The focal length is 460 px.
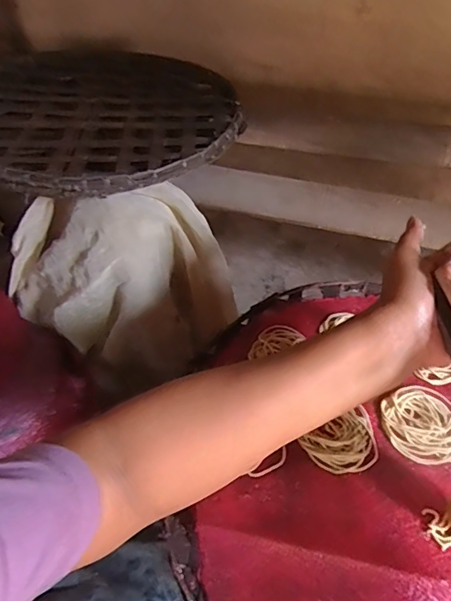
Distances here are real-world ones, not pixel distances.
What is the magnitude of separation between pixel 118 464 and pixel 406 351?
21.4cm

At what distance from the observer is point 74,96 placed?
27.28 inches

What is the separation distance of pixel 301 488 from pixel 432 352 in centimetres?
15.5

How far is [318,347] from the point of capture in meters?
0.34

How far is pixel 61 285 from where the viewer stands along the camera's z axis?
2.056ft

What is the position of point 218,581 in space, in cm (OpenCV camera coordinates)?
(-0.5, 20.3, 34.1)

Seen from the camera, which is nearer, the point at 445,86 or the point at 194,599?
the point at 194,599

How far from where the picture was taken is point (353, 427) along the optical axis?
41.1cm

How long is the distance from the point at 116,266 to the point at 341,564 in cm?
39.8

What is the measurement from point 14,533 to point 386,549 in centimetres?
26.9

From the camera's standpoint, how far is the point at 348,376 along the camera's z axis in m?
0.33

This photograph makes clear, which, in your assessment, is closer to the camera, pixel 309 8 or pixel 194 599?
pixel 194 599

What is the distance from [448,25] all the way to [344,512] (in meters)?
0.87

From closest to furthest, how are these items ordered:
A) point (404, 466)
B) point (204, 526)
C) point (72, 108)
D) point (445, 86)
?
point (204, 526) → point (404, 466) → point (72, 108) → point (445, 86)

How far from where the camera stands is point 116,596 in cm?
45.7

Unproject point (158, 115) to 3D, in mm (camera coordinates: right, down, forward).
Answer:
(-91, -254, 629)

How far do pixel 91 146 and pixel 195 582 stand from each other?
1.611ft

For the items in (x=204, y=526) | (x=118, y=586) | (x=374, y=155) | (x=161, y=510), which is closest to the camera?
(x=161, y=510)

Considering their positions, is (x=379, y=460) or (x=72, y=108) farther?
(x=72, y=108)

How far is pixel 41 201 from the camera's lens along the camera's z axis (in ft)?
2.04

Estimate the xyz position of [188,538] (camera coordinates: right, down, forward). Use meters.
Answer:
(-0.029, 0.185, 0.366)

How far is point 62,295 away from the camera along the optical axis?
2.050 ft

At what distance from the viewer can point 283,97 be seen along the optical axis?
1.02 metres
